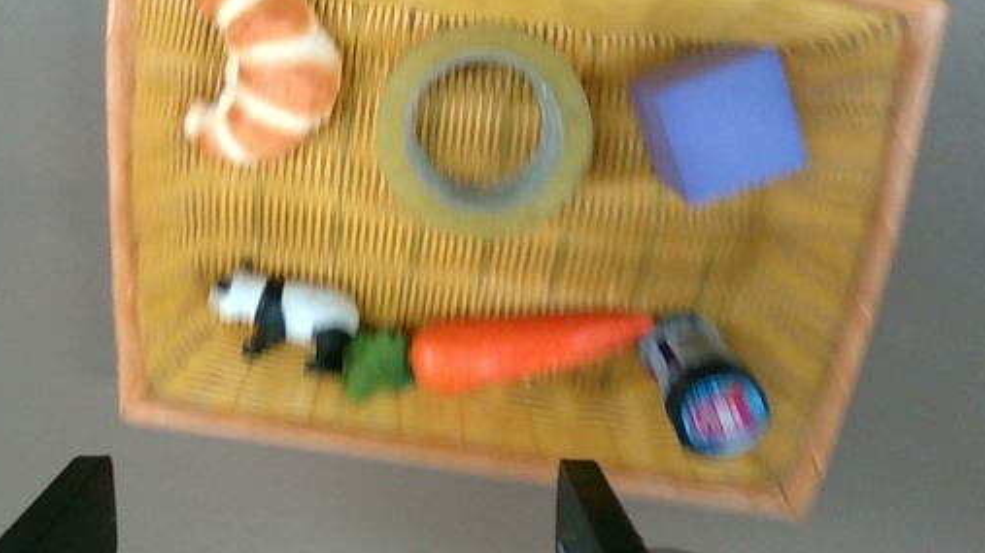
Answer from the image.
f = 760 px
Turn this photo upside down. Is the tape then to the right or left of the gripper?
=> left
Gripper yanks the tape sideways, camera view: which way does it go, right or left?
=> left
